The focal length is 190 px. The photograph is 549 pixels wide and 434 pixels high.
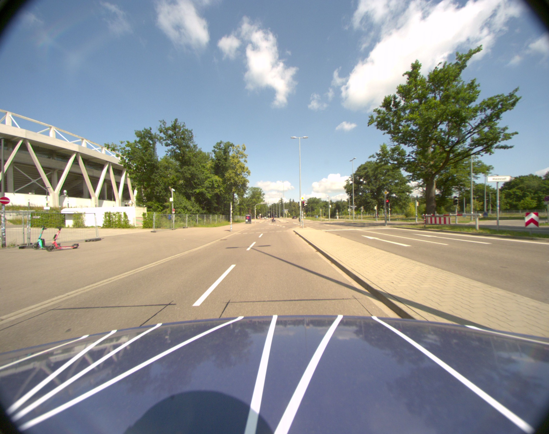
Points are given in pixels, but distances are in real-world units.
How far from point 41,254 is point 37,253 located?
0.78m

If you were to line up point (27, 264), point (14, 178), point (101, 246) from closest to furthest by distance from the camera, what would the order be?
point (27, 264)
point (101, 246)
point (14, 178)

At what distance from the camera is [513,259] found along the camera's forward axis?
618 centimetres

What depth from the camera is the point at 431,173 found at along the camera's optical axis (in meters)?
20.6

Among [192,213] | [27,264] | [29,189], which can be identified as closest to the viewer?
[27,264]

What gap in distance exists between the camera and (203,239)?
16060 millimetres

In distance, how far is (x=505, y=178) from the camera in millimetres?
11346

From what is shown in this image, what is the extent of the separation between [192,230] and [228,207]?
120 feet

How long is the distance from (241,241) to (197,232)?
1085cm

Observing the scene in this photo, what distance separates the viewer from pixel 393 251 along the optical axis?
8289mm

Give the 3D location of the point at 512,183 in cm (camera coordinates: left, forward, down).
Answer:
(-1367, 1115, -207)

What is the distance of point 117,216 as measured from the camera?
27.2 metres

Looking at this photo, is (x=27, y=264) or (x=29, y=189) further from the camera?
(x=29, y=189)

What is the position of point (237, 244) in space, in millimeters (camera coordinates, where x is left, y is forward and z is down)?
(2519, 12610, 1640)

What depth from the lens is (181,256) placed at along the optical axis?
361 inches

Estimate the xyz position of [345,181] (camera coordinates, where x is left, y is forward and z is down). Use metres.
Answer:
(-25.42, 70.15, -13.81)

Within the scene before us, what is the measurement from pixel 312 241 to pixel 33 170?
8513 centimetres

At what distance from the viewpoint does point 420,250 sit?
27.0 ft

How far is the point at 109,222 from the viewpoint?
89.3 ft

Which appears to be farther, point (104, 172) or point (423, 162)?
point (104, 172)

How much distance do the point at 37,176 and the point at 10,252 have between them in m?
75.6

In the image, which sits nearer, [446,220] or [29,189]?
[446,220]

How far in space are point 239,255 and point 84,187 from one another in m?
87.1
